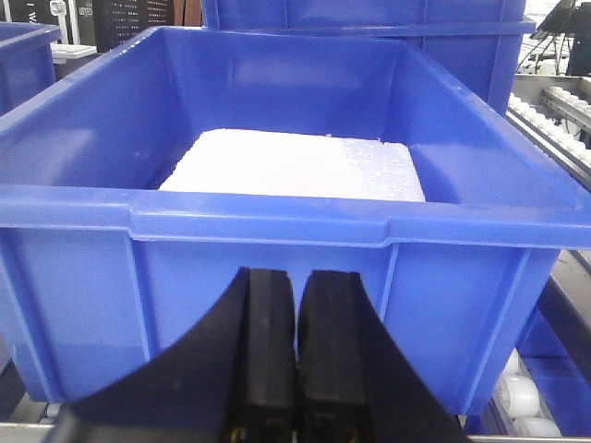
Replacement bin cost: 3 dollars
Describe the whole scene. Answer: A blue plastic bin with a flat white slab inside sits in the middle of the view, with more blue bins behind it. Rows of white rollers and metal rails show around the bins, and dark gripper fingers reach in from the bottom edge.
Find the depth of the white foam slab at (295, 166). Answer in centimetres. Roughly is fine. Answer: 49
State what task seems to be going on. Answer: The gripper seems to be approaching a blue bin on a roller rack, perhaps to handle it or what's in it.
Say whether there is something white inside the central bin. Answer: Yes, there is.
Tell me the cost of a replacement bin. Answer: A replacement bin costs 3 dollars.
